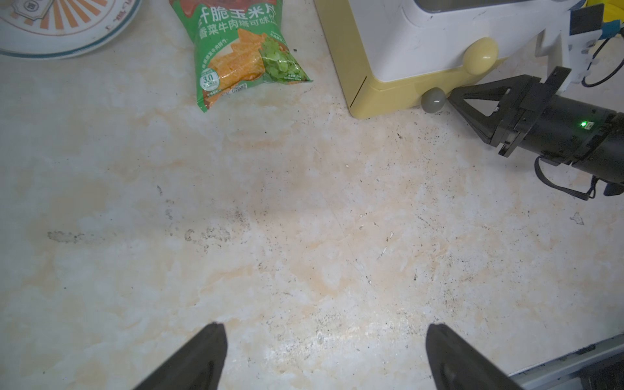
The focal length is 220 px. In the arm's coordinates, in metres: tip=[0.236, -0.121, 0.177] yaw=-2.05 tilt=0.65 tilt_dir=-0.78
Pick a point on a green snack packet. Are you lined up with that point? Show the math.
Green snack packet: pixel (242, 51)
Where the gripper would land if lowered straight down: (288, 274)
Gap right in the image ≈ -0.054 m
Gap up in the image ≈ 0.215 m
Image right, in the arm's axes = (cos(yaw), sin(yaw)) = (cos(-2.05), sin(-2.05)) = (-0.461, -0.887)
Image up, in the arm's axes = (-sin(yaw), cos(yaw)) = (0.887, -0.461)
Move = gap right × image right + gap up × image up = -0.054 × (-0.461, -0.887) + 0.215 × (0.887, -0.461) = (0.216, -0.051) m
New position = tip + move = (0.236, -0.121) + (0.216, -0.051) = (0.452, -0.172) m
Length of the move = √(0.216² + (-0.051)²) = 0.222 m
Lined up (within 0.02 m)? 0.222 ≥ 0.02, so no
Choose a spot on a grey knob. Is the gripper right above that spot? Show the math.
Grey knob: pixel (433, 99)
Where the gripper would land if lowered straight down: (288, 274)
Gap right in the image ≈ 0.171 m
Gap up in the image ≈ 0.198 m
Image right, in the arm's axes = (cos(yaw), sin(yaw)) = (cos(-2.05), sin(-2.05)) = (-0.461, -0.887)
Image up, in the arm's axes = (-sin(yaw), cos(yaw)) = (0.887, -0.461)
Move = gap right × image right + gap up × image up = 0.171 × (-0.461, -0.887) + 0.198 × (0.887, -0.461) = (0.097, -0.243) m
New position = tip + move = (0.236, -0.121) + (0.097, -0.243) = (0.333, -0.364) m
Length of the move = √(0.097² + (-0.243)²) = 0.262 m
Lined up (within 0.02 m)? 0.262 ≥ 0.02, so no
